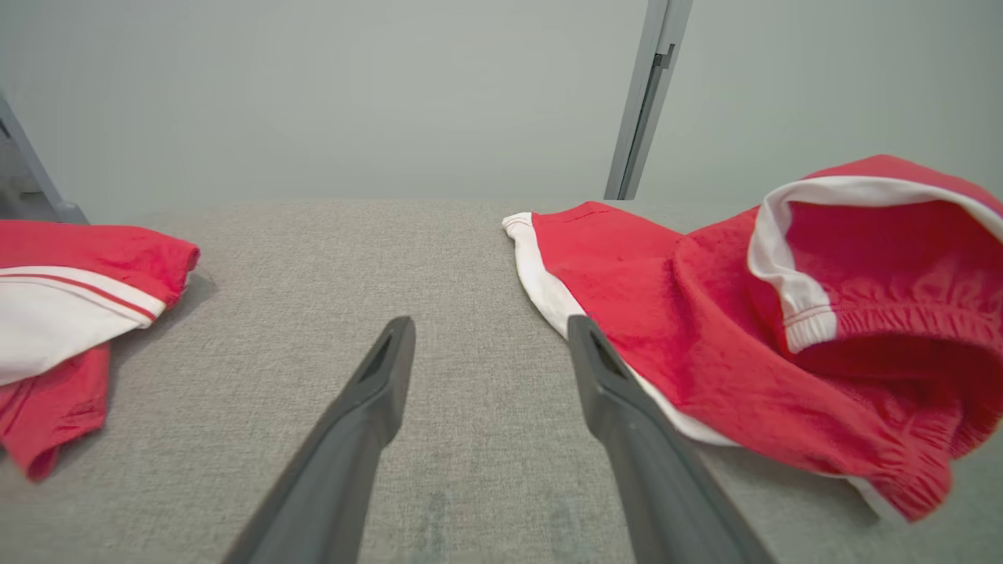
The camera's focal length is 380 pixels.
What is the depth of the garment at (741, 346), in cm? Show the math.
Actual size ≈ 13.5 cm
Endpoints: (705, 440), (807, 177)
Size in pixels = √((807 - 705)² + (440 - 177)²) = 282 px
Distance = focal length × actual size / size in pixels = 380 × 13.5 / 282 = 18.2 cm
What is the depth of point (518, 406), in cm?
18.6
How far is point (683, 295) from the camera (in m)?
0.220
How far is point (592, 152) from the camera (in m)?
0.674
